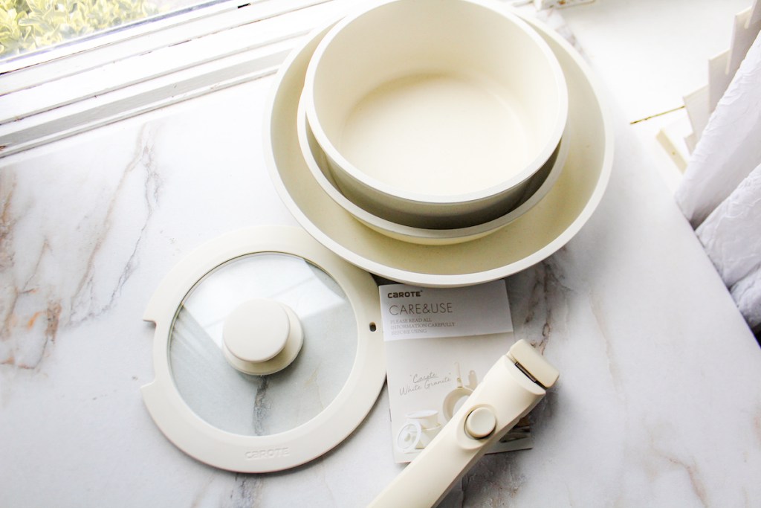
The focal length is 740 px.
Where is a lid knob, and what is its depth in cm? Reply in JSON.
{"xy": [261, 337], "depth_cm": 57.2}
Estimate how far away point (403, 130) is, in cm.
64.5
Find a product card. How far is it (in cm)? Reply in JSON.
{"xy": [441, 358], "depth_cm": 60.1}
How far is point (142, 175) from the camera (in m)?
0.67
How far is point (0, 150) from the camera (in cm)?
68.6
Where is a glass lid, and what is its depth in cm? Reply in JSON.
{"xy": [264, 349], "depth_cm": 57.0}
